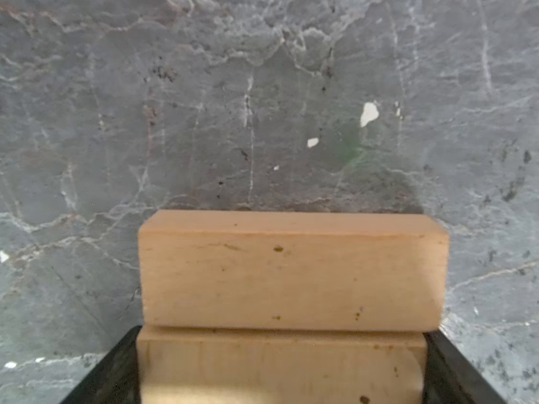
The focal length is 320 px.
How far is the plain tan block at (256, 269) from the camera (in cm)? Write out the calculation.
True span ≈ 7.4 cm
Edge pixels: (140, 268), (445, 273)
Span in pixels = √((445 - 140)² + (273 - 268)²) = 305 px
Distance from the camera = focal length × true span / span in pixels = 320 × 7.4 / 305 = 7.8 cm
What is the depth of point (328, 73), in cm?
8.4
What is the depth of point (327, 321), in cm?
7.9
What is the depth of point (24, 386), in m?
0.10
